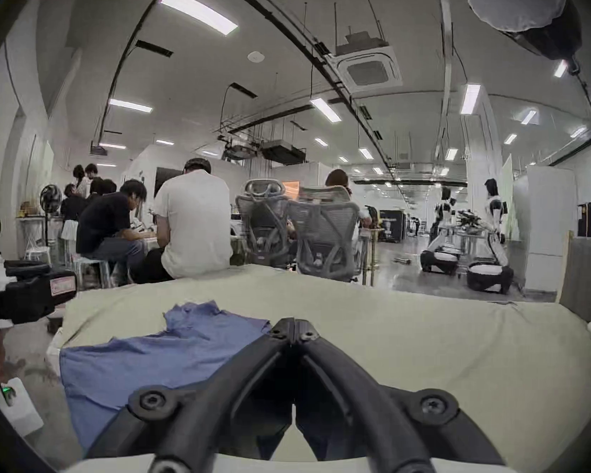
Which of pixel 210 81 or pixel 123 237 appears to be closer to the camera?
pixel 123 237

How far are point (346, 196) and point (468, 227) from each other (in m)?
2.873

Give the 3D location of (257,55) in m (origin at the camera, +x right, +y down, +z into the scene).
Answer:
(-0.584, -2.721, 2.208)

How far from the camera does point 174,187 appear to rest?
3.221 feet

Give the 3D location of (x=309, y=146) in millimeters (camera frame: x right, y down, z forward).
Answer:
(577, -3666, 7651)

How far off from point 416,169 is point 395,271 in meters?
6.091

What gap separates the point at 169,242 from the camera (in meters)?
1.037

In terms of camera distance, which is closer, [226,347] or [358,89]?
[226,347]

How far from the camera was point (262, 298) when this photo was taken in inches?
31.64

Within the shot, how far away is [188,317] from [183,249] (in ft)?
1.789

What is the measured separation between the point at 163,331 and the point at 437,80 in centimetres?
695.1

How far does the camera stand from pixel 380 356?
0.428 meters

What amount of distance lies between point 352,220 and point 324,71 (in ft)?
10.839

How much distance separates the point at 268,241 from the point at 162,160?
6.179m

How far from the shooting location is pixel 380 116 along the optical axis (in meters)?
6.065

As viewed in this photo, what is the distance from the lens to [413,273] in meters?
3.062

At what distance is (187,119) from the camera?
21.144 feet

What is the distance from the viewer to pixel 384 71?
2.274m

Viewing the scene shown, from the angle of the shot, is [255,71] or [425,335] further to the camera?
[255,71]

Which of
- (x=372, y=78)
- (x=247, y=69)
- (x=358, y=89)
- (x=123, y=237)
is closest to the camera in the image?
(x=123, y=237)

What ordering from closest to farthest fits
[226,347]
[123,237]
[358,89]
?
[226,347] < [123,237] < [358,89]

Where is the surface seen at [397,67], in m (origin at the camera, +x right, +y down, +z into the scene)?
(1.557, -2.573, 2.097)

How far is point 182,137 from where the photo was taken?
21.467 feet
